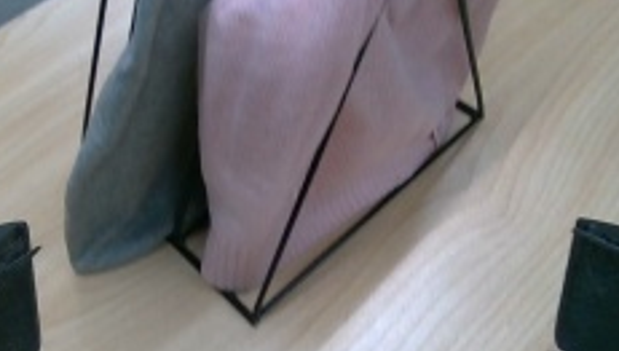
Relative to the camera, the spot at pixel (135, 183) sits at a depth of 0.275 meters.
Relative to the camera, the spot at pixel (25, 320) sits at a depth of 0.082 meters.
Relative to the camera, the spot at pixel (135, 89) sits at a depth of 0.216 meters.
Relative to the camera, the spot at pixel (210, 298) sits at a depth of 0.294 meters.
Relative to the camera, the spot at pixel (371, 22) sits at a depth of 0.202 meters.
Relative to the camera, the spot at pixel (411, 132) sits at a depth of 0.299 meters.
